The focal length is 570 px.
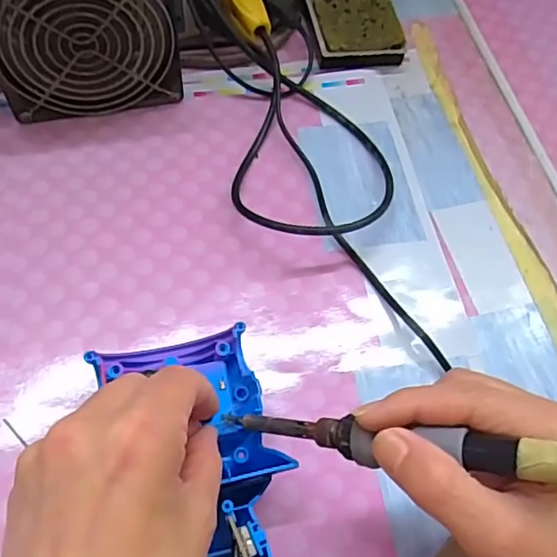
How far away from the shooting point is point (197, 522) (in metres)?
0.210

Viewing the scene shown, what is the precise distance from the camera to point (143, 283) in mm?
354

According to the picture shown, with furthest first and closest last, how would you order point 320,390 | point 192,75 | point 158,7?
1. point 192,75
2. point 158,7
3. point 320,390

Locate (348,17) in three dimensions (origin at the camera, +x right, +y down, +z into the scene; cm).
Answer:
(5.7, -21.3, 46.8)

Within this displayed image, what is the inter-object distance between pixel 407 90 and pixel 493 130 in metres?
0.074

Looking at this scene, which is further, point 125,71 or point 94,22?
point 125,71

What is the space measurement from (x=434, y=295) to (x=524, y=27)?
0.284m

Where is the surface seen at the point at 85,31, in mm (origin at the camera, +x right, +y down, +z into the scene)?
(-121, -155, 362)

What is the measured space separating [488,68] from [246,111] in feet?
0.686

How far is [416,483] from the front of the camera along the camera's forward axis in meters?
0.205

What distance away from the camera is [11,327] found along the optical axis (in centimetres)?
33.4

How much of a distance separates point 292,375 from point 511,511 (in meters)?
0.156

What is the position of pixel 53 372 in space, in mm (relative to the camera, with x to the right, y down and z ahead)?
(-125, 52, 320)

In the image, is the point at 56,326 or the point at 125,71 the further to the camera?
the point at 125,71

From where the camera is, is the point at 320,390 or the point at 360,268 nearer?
the point at 320,390

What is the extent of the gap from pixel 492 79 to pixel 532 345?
0.780ft

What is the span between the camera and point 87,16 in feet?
1.162

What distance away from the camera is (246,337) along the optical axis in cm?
33.9

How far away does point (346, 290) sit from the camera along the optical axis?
360mm

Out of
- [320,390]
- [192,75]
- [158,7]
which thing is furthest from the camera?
[192,75]

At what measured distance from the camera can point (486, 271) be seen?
14.71 inches

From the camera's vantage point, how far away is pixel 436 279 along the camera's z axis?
1.202 feet

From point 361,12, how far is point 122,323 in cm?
32.0
